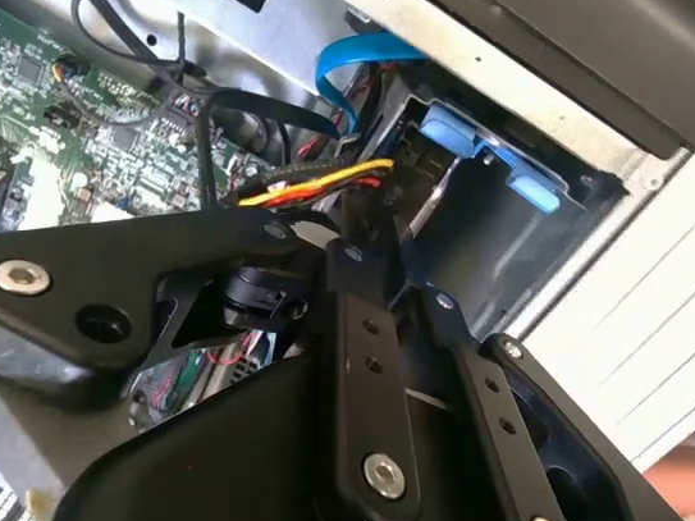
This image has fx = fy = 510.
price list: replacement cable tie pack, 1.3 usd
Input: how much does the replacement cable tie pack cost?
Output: it costs 1.3 usd.
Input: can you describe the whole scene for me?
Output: a black gripper reaches into an open metal case with electronics inside. there's a green circuit board on the left, a bunch of colored cables in the middle, and a dark bay with blue plastic parts on the right. a white ridged surface shows at the right edge.
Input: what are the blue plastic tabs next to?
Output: the dark open bay
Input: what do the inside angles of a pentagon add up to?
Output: they add up to 540 degrees.
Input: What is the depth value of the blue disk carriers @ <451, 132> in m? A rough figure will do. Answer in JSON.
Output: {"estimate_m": 0.14}
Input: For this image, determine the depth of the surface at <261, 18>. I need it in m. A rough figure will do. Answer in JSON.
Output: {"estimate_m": 0.19}
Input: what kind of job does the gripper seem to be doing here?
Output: working on computer hardware
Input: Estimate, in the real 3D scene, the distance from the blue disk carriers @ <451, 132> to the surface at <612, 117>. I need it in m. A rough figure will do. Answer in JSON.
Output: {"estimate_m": 0.04}
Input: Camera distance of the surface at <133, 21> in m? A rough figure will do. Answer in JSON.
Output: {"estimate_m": 0.27}
